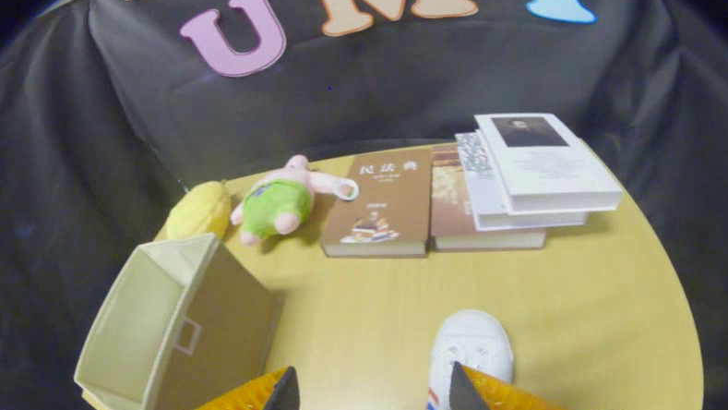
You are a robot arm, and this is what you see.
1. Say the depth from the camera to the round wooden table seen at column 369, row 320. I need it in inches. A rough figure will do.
15 inches
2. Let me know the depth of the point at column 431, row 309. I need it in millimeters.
358 millimeters
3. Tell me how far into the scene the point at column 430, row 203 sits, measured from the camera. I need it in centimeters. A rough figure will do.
48 centimeters
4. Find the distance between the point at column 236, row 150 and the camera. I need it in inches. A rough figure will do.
35 inches
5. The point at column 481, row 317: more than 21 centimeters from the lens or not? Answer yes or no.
yes
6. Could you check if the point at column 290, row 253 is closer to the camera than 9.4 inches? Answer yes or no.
no
